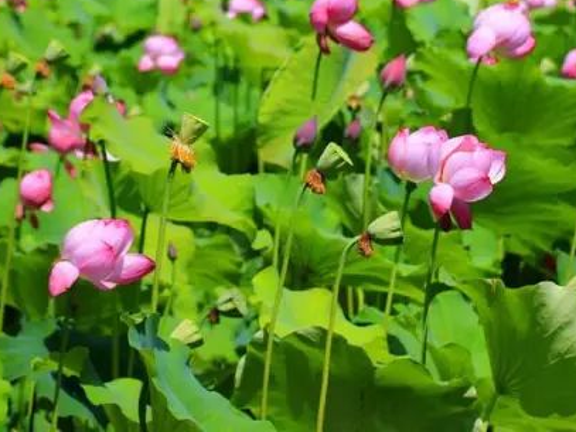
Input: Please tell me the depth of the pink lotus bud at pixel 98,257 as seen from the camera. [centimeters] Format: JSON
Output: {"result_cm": 293.4}
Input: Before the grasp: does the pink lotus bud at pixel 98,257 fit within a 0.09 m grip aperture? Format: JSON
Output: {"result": false}
